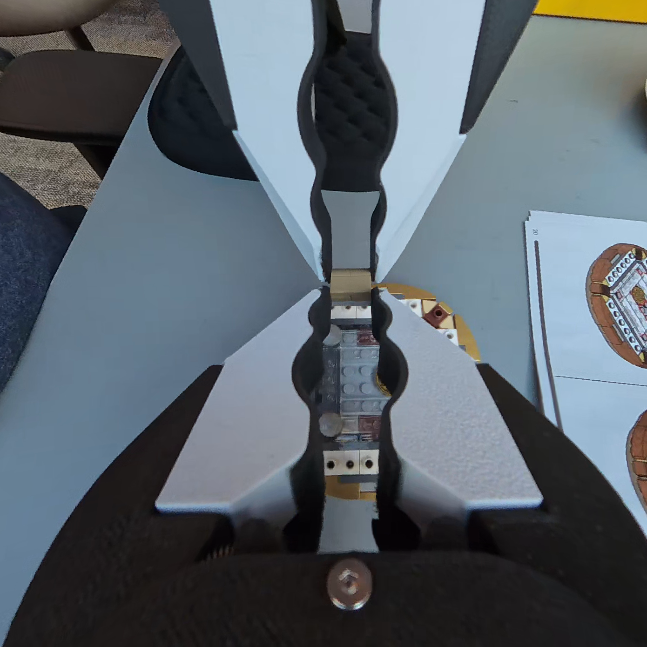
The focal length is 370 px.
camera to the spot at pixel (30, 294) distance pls The depth is 21.2 cm.
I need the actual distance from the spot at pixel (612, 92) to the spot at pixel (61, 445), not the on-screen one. 39.7 cm or so.
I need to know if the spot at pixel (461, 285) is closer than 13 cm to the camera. No
